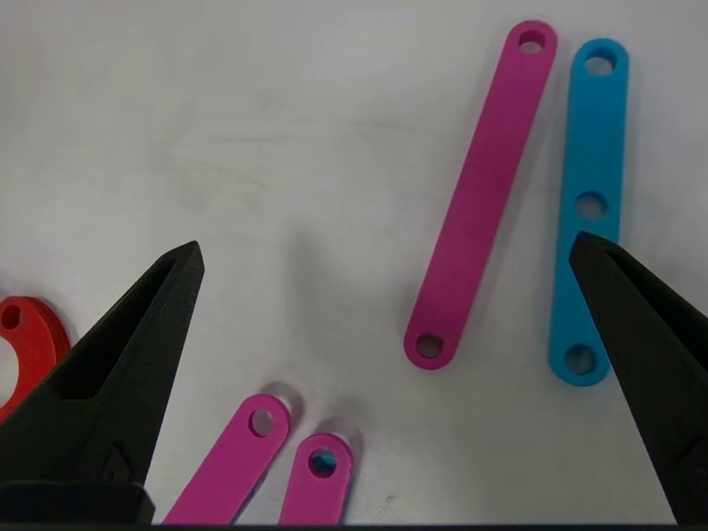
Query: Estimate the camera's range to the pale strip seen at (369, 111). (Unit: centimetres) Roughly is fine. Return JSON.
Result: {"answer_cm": null}
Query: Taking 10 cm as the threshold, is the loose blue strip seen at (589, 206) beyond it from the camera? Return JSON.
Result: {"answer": true}
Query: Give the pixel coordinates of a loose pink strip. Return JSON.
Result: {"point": [482, 192]}
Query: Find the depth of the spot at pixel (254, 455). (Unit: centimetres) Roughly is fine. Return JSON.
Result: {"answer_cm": 16}
